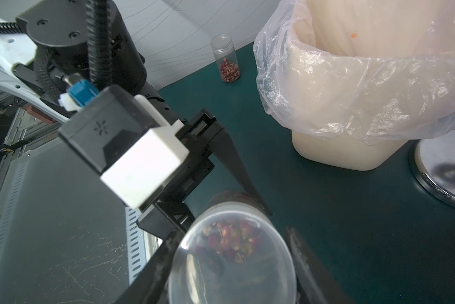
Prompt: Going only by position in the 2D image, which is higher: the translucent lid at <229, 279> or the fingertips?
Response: The fingertips.

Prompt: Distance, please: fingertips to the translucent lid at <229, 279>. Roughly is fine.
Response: About 2 cm.

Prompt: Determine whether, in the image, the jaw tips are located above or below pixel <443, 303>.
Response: Above.

